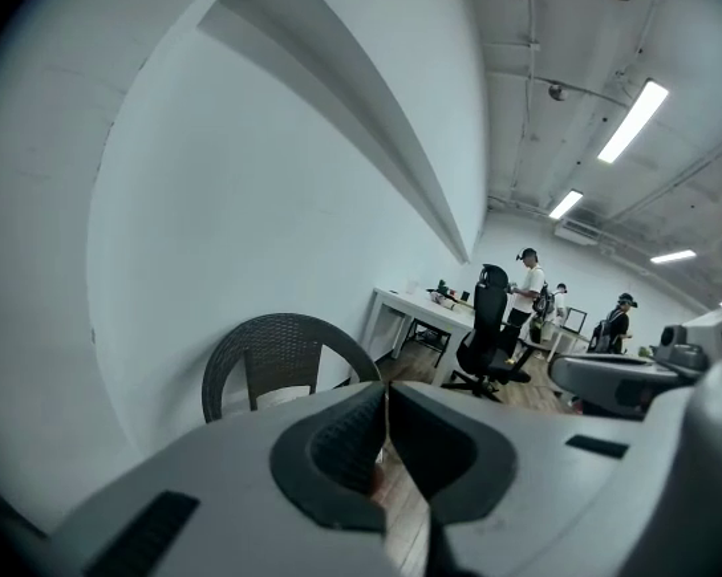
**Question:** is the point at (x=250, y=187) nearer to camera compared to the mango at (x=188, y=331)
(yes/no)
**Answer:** Mango not visible

**Question:** I want to know how far the point at (x=275, y=126) is from the camera.
**Answer:** 43.8 cm

**Question:** Roughly how far is the point at (x=519, y=114) from the point at (x=503, y=246) in the actual scene?
**Answer:** 325.6 cm

**Question:** Work out whether the chair at (x=276, y=356) or the point at (x=267, y=121) is the more distant one.
**Answer:** The chair at (x=276, y=356)

